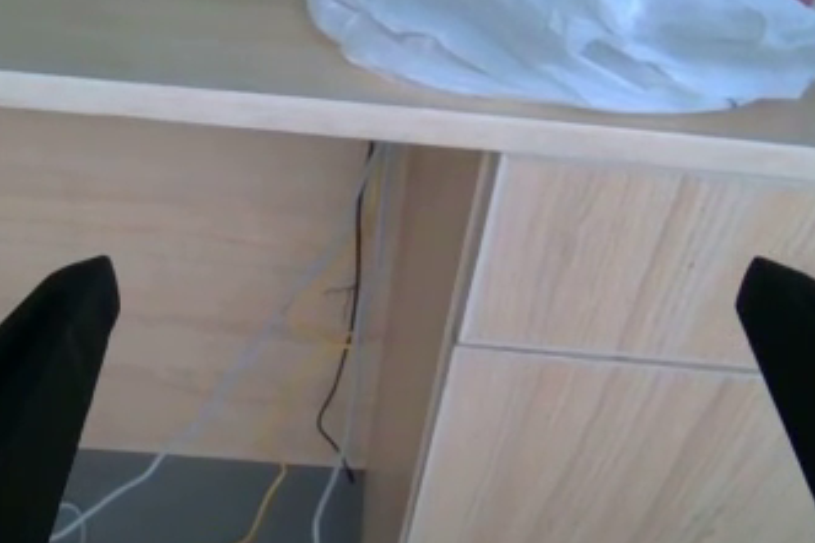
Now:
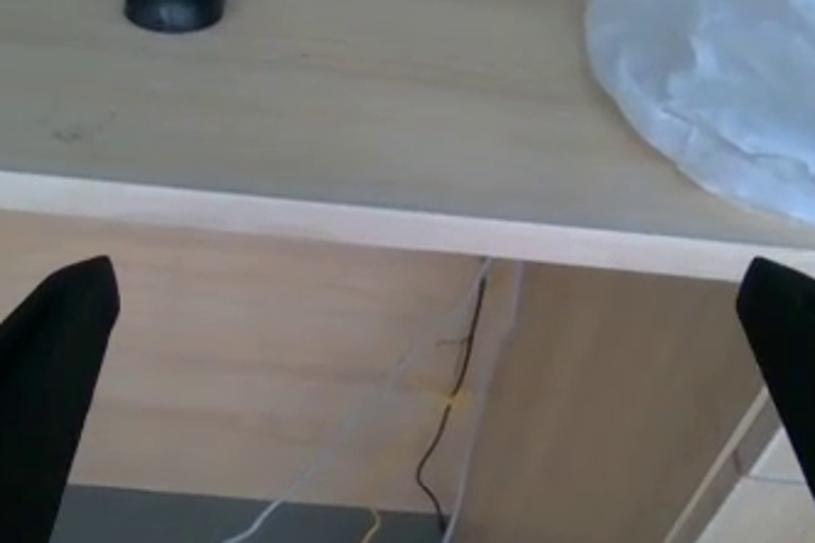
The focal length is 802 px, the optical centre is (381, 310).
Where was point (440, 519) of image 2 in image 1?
[347, 473]
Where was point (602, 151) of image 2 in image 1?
[279, 36]
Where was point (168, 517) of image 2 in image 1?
[88, 470]
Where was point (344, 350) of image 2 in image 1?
[239, 300]
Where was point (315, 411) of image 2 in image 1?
[219, 363]
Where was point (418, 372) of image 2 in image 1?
[312, 322]
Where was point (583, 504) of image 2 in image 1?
[403, 416]
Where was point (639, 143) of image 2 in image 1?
[318, 32]
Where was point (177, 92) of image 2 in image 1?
out of view
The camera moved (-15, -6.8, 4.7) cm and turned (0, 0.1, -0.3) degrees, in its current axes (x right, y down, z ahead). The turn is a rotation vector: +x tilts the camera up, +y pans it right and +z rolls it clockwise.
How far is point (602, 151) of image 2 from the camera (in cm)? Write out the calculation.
Match in image 1: (279, 36)
Lens distortion: small
With the camera's turn undone = (279, 36) rotated by (0, -0.1, 0.3) degrees = (279, 35)
Disparity in x = 279 − 602 = -323 px
Pixels from centre = 279 − 381 = -102 px
Depth = (focal length × move right − pixels from centre × move ahead) / disparity = (802 × (-15) − (-102) × 4.7) / (-323) = (-12030 − (-479.4)) / (-323) = -11550.6 / (-323) = 35.8 cm
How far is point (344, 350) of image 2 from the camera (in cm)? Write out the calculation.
Match in image 1: (239, 300)
Lens distortion: small
With the camera's turn undone = (239, 300) rotated by (0, -0.1, 0.3) degrees = (238, 299)
Disparity in x = 238 − 344 = -106 px
Pixels from centre = 238 − 381 = -143 px
Depth = (focal length × move right − pixels from centre × move ahead) / disparity = (802 × (-15) − (-143) × 4.7) / (-106) = (-12030 − (-672.1)) / (-106) = -11357.9 / (-106) = 107.1 cm
